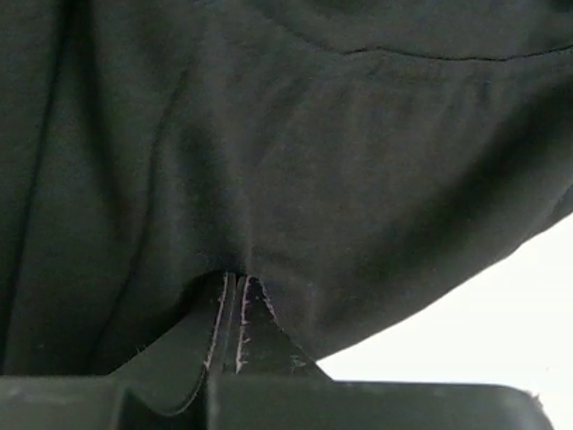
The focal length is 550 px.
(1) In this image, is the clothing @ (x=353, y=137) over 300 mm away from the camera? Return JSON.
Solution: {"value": false}
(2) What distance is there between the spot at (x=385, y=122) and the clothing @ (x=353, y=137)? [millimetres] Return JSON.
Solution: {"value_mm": 16}
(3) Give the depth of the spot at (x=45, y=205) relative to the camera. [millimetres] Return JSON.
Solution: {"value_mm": 110}
